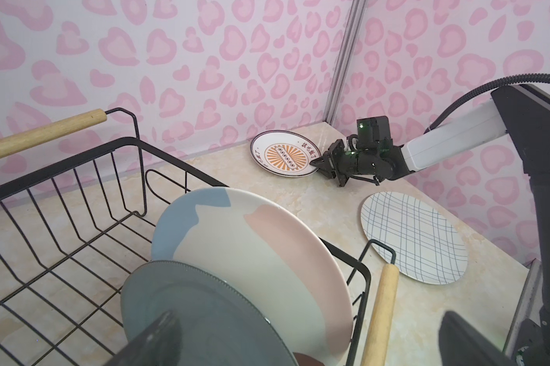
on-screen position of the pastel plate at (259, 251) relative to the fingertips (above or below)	above
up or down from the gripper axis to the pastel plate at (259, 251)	down
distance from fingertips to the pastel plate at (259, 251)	7 inches
